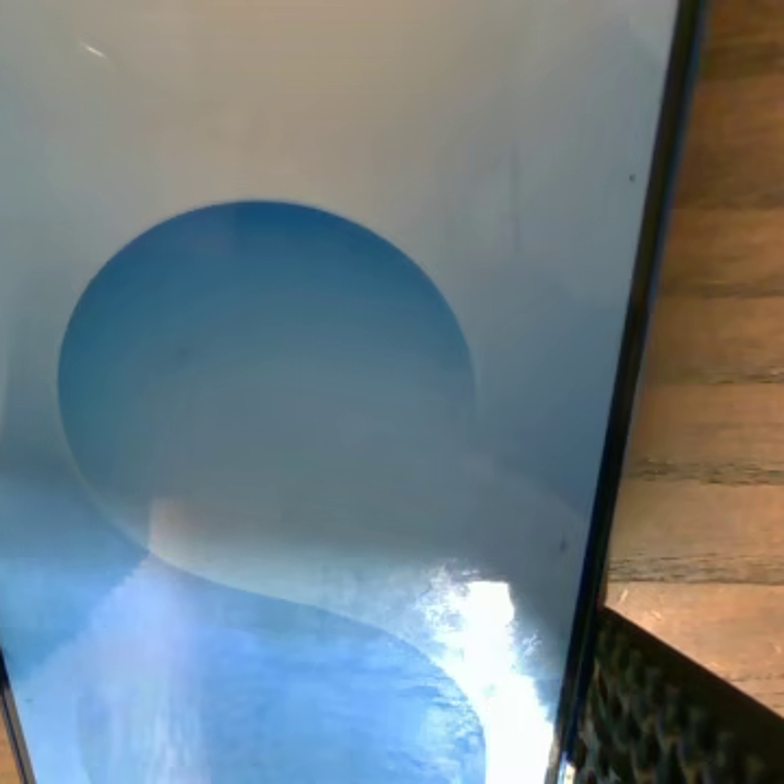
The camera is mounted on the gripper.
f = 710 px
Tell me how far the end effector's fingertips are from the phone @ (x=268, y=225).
5.5 centimeters.

